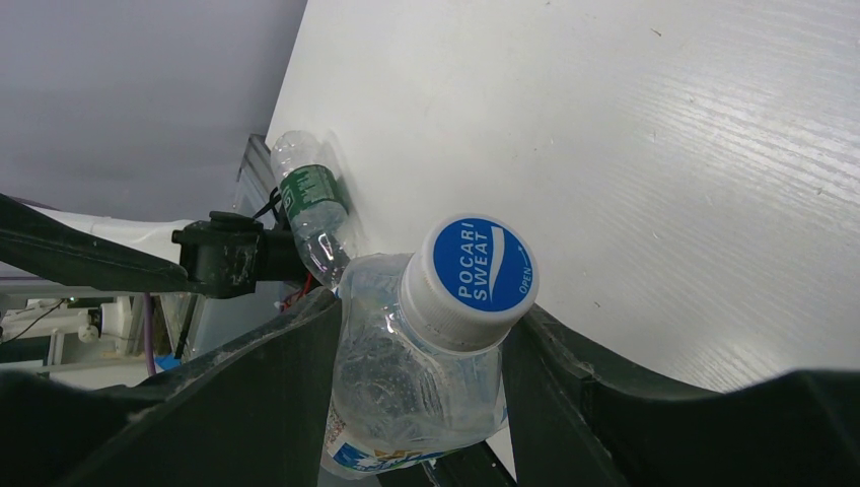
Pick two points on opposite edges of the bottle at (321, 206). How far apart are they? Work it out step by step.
Real span ≈ 6.3 cm
Edges: (287, 218), (343, 200)
Span in the image = √((343 − 287)² + (218 − 200)²) = 59 px
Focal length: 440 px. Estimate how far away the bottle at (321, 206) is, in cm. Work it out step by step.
Depth = focal length × real span ÷ span in the image = 440 × 6.3 ÷ 59 = 47.0 cm
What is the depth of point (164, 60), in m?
0.59
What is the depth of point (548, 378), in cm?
8.9
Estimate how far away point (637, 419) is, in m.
0.05
